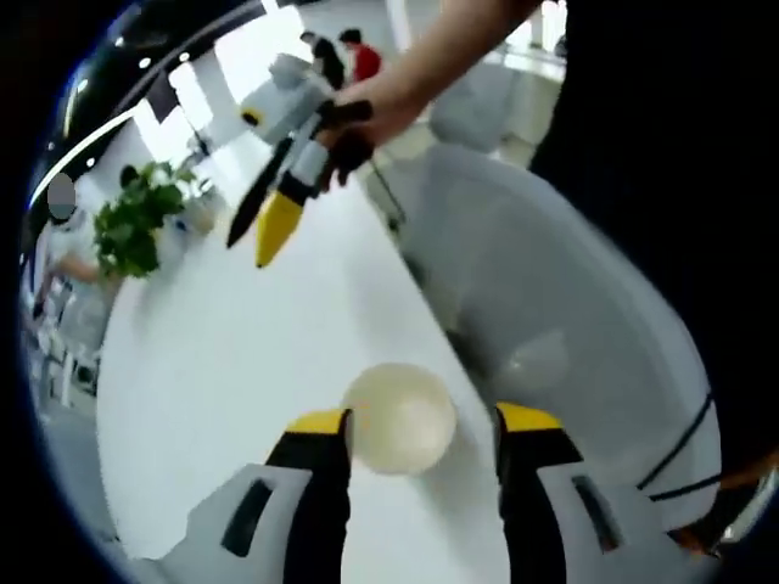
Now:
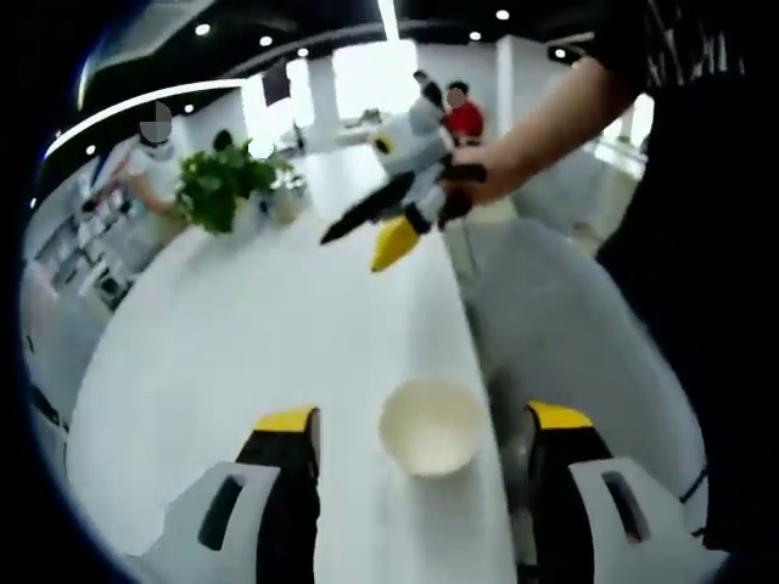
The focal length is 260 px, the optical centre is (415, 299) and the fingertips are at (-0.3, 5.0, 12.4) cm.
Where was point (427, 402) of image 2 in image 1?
[387, 390]
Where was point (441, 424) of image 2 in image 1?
[406, 411]
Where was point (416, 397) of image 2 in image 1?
[374, 387]
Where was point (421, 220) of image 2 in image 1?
[301, 186]
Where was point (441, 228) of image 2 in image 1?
[342, 183]
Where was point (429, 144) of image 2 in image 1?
[302, 97]
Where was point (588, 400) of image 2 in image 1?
[564, 330]
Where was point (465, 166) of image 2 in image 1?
[346, 107]
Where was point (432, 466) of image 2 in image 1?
[407, 460]
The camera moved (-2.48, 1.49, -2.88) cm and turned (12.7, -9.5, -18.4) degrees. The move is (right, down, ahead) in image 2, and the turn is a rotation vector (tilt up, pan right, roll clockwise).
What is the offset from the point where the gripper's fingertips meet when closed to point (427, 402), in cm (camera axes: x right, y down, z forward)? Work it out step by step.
Match in image 1: (387, 390)
Lens distortion: small
Corrected for the turn = (387, 390) rotated by (-12.7, 9.5, 18.4) degrees = (389, 450)
Parallax in y = 450 − 402 = 48 px
Pixels from centre = 450 − 299 = 151 px
Depth = (focal length × move down − pixels from centre × move ahead) / parallax = (260 × 1.49 − 151 × (-2.88)) / 48 = (387.4 − (-434.88)) / 48 = 822.28 / 48 = 17.1 cm
Right of the camera ≈ 0.8 cm
Down from the camera ≈ 7.2 cm
Offset = (right, down, depth) − fingertips = (0.8, 7.2, 17.1) − (-0.3, 5.0, 12.4) = (1.1, 2.2, 4.7) cm
Would the fingertips close on that exact spot? no
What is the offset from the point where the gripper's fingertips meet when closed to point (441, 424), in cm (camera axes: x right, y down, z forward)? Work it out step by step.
Match in image 1: (406, 411)
Lens distortion: small
Corrected for the turn = (406, 411) rotated by (-12.7, 9.5, 18.4) degrees = (401, 483)
Parallax in y = 483 − 424 = 59 px
Pixels from centre = 483 − 299 = 184 px
Depth = (focal length × move down − pixels from centre × move ahead) / parallax = (260 × 1.49 − 184 × (-2.88)) / 59 = (387.4 − (-529.92)) / 59 = 917.32 / 59 = 15.5 cm
Right of the camera ≈ 1.7 cm
Down from the camera ≈ 8.1 cm
Offset = (right, down, depth) − fingertips = (1.7, 8.1, 15.5) − (-0.3, 5.0, 12.4) = (2.0, 3.1, 3.1) cm
Would the fingertips close on that exact spot? no
